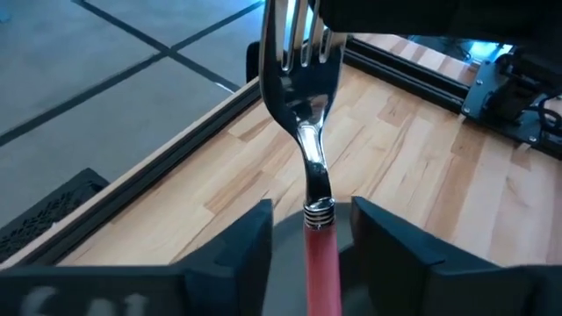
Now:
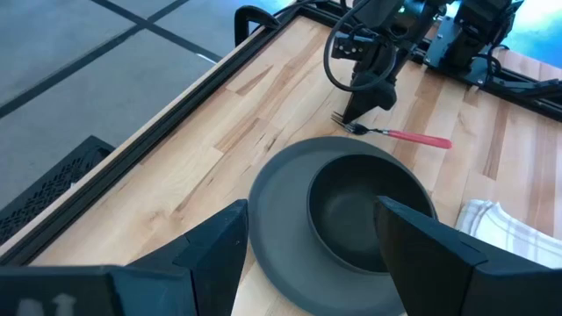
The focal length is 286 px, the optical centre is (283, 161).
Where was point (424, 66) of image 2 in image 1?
[462, 116]
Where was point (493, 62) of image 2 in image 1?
[549, 117]
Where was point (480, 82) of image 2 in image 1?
[533, 139]
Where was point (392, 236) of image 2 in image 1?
on the gripper
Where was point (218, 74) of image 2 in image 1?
[220, 115]
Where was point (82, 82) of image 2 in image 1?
[99, 106]
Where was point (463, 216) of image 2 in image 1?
out of view
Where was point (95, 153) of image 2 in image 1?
[86, 189]
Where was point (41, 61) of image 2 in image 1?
[65, 83]
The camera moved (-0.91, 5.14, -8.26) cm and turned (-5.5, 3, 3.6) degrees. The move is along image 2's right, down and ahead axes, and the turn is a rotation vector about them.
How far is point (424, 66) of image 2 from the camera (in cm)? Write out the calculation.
Same point in image 1: (462, 116)
Lens distortion: small
Corrected for the turn = (462, 116) rotated by (5.5, -3, -3.6) degrees = (441, 79)
Shift in x = 441 − 424 = 17 px
Pixels from centre = 441 − 283 = 158 px
Depth = (focal length × move right − pixels from centre × move ahead) / shift = (286 × (-0.91) − 158 × (-8.26)) / 17 = (-260.26 − (-1305.08)) / 17 = 1044.82 / 17 = 61.5 cm
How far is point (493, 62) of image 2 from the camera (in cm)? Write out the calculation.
Same point in image 1: (549, 117)
Lens distortion: small
Corrected for the turn = (549, 117) rotated by (5.5, -3, -3.6) degrees = (524, 75)
Shift in x = 524 − 493 = 31 px
Pixels from centre = 524 − 283 = 241 px
Depth = (focal length × move right − pixels from centre × move ahead) / shift = (286 × (-0.91) − 241 × (-8.26)) / 31 = (-260.26 − (-1990.66)) / 31 = 1730.4 / 31 = 55.8 cm
